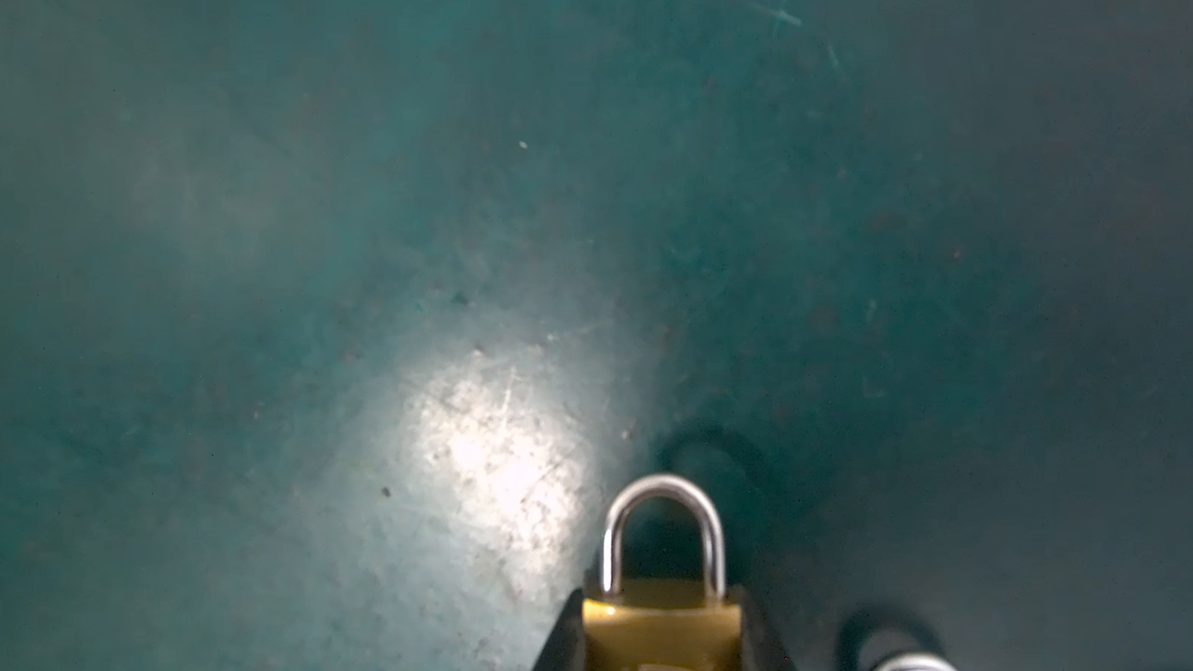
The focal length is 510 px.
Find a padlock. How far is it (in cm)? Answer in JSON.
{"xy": [664, 627], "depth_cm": 8.0}
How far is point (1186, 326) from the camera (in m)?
0.09
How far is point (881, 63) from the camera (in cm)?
8.5
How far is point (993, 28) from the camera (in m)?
0.08
